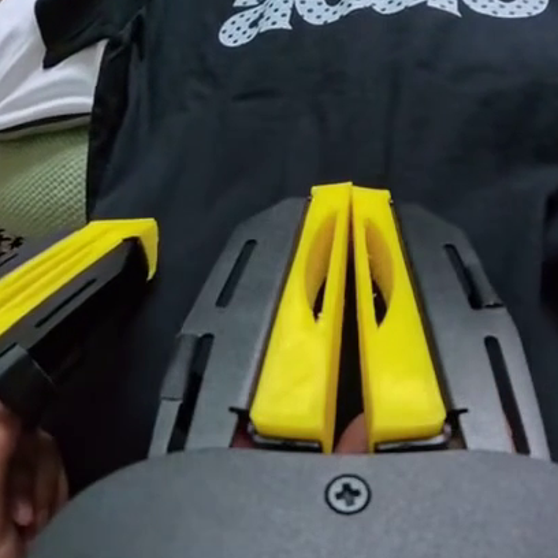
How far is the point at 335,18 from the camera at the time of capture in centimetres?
24.6

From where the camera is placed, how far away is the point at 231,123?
0.258m

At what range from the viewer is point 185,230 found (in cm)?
24.9

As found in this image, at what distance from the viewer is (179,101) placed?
0.922ft

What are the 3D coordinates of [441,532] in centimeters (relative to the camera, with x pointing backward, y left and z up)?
(-4.5, -2.0, -3.6)

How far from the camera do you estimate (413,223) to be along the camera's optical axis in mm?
95

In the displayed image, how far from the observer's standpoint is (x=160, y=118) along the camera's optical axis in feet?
0.934

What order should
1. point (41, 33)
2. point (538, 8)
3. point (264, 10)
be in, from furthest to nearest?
point (41, 33), point (264, 10), point (538, 8)

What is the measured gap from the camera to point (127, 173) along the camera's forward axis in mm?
287

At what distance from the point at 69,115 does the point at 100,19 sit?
0.094m

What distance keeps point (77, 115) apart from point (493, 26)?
1.200 feet

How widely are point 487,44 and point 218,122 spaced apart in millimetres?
202

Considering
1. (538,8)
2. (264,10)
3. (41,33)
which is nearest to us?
(538,8)

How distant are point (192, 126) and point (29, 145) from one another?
0.230m

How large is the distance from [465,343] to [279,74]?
0.248 metres

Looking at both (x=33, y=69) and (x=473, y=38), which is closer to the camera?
(x=473, y=38)

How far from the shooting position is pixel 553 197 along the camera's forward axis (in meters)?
0.168

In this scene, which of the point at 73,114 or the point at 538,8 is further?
the point at 73,114

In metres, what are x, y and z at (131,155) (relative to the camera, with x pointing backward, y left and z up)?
(-0.290, 0.121, 0.093)

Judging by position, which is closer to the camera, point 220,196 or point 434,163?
point 434,163

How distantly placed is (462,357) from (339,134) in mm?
192

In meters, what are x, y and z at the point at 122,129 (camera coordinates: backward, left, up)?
(-0.295, 0.136, 0.118)

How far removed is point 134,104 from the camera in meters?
0.295
